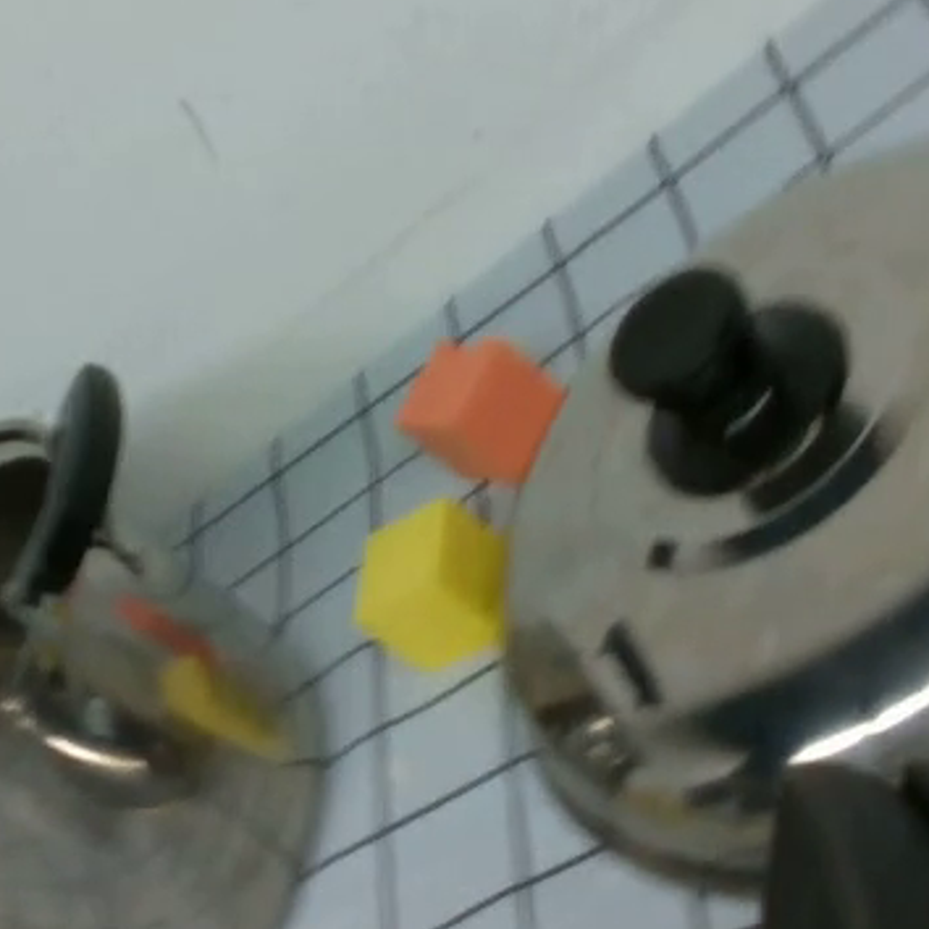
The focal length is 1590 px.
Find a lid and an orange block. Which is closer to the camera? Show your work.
Lid: pixel (814, 484), depth ≈ 36.7 cm
Orange block: pixel (481, 405), depth ≈ 52.1 cm
Comparison: 36.7 < 52.1
Closer to the camera: lid
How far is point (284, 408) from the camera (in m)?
0.661
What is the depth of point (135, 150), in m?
0.581
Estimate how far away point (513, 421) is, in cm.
52.7
